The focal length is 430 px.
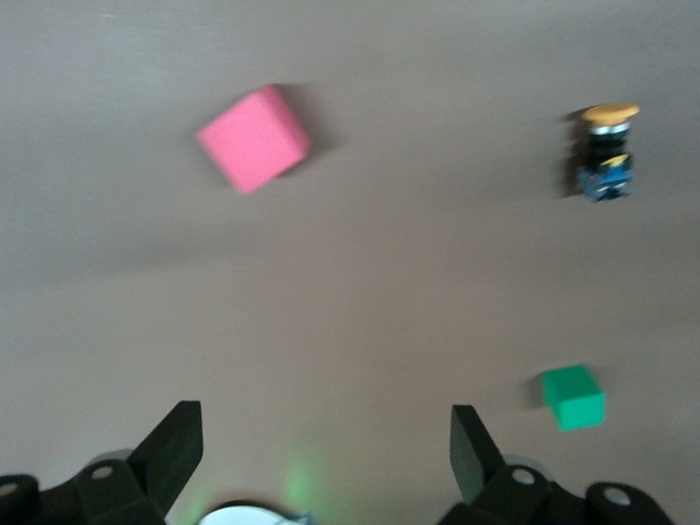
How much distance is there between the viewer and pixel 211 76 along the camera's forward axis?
14.20 inches

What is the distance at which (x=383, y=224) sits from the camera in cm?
42.6

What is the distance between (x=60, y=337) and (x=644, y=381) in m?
0.711

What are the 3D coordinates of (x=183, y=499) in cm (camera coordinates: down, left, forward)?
(35.0, 25.7, 63.4)

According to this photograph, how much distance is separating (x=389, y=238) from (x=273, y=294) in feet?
0.462

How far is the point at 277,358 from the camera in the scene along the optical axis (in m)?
0.506

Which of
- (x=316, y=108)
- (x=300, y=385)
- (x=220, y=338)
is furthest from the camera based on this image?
(x=300, y=385)

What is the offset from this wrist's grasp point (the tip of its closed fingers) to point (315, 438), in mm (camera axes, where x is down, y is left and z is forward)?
(169, 41, 407)

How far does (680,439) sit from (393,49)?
2.074 ft

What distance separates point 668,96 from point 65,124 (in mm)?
540

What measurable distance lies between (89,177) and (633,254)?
1.821ft

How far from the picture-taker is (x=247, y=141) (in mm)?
328

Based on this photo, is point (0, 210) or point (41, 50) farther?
point (0, 210)

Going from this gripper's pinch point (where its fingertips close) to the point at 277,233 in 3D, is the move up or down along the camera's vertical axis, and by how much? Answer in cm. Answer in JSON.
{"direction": "up", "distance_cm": 9.6}

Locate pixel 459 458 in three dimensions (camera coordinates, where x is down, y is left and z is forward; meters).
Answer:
(0.062, -0.034, 0.137)

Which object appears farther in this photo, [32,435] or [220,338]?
[32,435]

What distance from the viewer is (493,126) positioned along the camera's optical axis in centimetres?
38.3

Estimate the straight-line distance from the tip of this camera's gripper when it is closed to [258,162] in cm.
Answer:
23.4

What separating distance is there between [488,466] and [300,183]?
0.332 metres

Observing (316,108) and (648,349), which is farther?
(648,349)

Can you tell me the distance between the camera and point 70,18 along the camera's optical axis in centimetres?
34.0

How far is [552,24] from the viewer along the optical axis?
34.5cm

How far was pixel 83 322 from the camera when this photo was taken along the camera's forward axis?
480 mm

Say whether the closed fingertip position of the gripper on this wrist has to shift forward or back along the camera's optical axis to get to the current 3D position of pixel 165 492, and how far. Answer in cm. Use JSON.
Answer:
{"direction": "back", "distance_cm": 4.0}

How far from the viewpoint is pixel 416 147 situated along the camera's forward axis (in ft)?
1.282

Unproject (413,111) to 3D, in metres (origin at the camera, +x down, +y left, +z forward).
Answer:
(-0.139, -0.054, 0.376)

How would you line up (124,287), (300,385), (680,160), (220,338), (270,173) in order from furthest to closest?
1. (300,385)
2. (220,338)
3. (124,287)
4. (680,160)
5. (270,173)
